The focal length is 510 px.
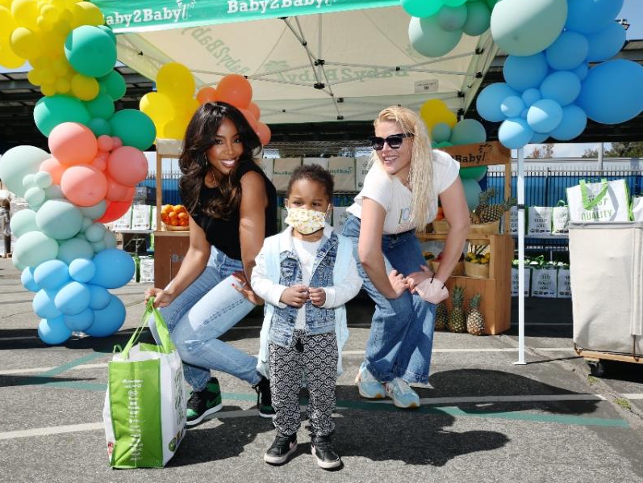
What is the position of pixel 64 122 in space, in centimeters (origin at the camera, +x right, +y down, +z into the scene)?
(-260, -120, 512)

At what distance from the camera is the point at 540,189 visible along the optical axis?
17.1m

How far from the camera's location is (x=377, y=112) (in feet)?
32.7

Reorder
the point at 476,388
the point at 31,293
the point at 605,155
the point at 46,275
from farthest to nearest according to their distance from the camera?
the point at 605,155
the point at 31,293
the point at 46,275
the point at 476,388

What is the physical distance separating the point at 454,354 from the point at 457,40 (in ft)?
9.81

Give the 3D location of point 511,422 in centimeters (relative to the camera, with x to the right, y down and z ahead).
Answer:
(118, 112, 315)

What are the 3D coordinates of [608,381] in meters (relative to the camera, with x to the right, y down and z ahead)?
(2.27, 1.10, 3.98)

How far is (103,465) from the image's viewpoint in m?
2.60

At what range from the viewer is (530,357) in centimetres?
473

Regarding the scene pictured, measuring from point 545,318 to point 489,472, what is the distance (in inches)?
194

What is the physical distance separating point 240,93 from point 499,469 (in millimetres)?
5380

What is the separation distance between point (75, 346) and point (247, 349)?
1780mm

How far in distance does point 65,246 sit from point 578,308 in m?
4.86

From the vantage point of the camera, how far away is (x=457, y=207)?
3.15 metres

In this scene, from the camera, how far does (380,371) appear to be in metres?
3.52

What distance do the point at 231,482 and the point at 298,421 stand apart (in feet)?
1.44

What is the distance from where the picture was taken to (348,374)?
166 inches

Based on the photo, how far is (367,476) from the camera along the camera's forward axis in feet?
8.11

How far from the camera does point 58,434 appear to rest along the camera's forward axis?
300cm

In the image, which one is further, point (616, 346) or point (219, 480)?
point (616, 346)

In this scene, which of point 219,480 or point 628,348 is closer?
point 219,480

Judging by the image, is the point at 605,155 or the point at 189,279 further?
the point at 605,155

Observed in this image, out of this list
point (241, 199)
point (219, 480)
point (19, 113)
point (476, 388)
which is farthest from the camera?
point (19, 113)
